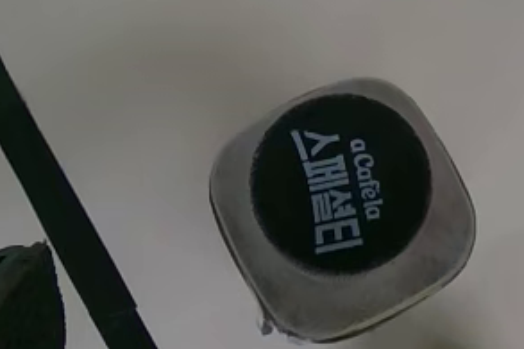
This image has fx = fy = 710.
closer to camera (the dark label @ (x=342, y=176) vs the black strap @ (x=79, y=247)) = dark label
